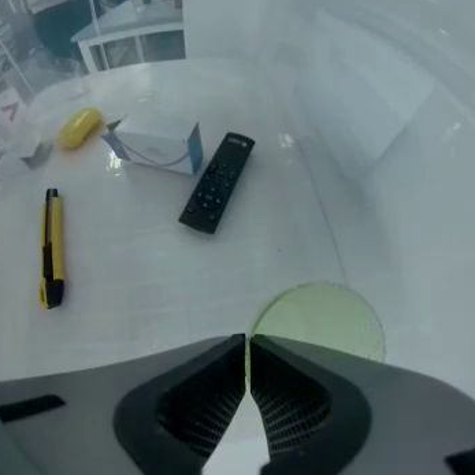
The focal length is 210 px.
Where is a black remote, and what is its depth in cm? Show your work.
Position in the image: (218, 181)
Edge pixels: (202, 174), (233, 189)
Size in the image = √((233 − 202)² + (189 − 174)²) = 34 px
Physical size ≈ 4.7 cm
Distance = focal length × physical size ÷ size in the image = 210 × 4.7 ÷ 34 = 29.0 cm
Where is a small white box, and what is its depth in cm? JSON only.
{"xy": [156, 147], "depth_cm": 23.8}
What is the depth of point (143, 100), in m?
0.330
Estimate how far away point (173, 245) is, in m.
0.244
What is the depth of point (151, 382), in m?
0.061
